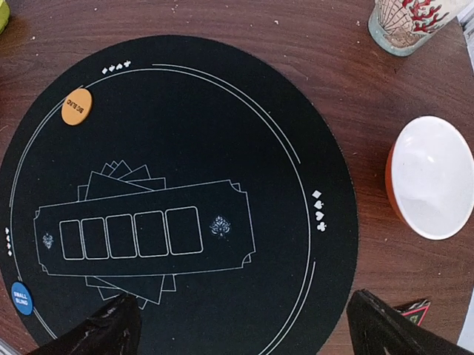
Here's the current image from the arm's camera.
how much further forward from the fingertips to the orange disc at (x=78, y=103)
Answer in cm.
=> approximately 20.9 centimeters
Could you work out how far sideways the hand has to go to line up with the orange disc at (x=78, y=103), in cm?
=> left 20.2 centimeters
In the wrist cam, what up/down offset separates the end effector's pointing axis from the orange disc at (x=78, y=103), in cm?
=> up 6.7 centimeters
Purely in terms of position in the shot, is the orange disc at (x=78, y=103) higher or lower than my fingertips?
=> higher
